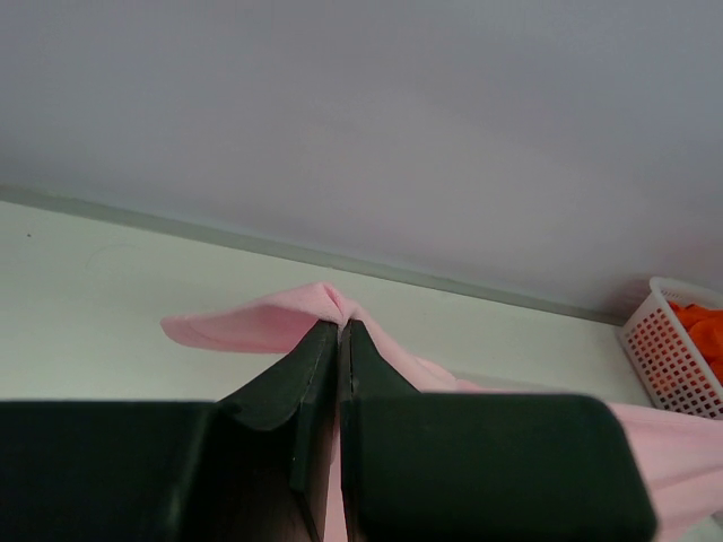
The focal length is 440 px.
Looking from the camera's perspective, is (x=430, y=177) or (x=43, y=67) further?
(x=430, y=177)

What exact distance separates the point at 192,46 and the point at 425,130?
0.703ft

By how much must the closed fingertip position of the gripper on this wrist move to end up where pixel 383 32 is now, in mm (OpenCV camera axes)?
(26, -211, 197)

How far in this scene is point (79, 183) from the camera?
425 mm

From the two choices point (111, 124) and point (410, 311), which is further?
point (410, 311)

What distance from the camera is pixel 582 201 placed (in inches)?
20.75

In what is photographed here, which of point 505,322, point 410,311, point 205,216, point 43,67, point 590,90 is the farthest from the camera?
point 505,322

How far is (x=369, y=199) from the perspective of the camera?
486mm

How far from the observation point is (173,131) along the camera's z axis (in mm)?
394

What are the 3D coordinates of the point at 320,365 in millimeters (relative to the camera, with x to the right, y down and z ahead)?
(-8, 20, 101)

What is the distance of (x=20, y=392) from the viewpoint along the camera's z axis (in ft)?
1.02

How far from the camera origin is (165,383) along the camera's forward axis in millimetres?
357

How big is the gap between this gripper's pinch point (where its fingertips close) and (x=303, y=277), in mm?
344

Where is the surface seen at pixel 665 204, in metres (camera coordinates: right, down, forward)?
(0.390, -0.092, 0.551)

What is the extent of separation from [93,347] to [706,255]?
804 millimetres

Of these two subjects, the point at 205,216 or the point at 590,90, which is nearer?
the point at 590,90

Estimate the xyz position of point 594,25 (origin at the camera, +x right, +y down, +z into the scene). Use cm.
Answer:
(19.6, -20.8, 35.9)

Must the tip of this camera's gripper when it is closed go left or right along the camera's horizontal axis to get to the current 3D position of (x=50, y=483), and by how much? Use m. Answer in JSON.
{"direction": "left", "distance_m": 0.016}

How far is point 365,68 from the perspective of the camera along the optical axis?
14.50 inches

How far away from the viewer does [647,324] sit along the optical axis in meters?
0.64

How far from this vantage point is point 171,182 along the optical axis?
437 millimetres

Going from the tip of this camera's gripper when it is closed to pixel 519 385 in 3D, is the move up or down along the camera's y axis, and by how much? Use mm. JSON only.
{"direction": "down", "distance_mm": 114}

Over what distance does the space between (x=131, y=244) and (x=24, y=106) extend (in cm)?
13.8

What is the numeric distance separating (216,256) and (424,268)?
272 millimetres

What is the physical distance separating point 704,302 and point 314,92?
2.276 ft

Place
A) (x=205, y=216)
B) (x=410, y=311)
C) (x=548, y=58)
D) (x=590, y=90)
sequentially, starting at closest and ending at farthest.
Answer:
1. (x=548, y=58)
2. (x=590, y=90)
3. (x=205, y=216)
4. (x=410, y=311)

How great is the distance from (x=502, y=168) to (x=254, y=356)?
0.32 meters
